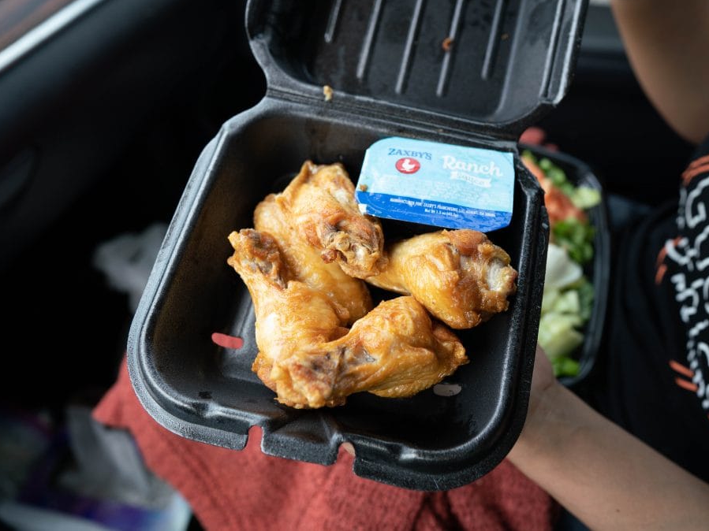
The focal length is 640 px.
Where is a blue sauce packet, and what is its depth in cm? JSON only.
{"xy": [438, 185], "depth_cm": 30.0}
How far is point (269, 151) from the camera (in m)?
0.332
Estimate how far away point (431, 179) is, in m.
0.302
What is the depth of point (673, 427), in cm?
36.9
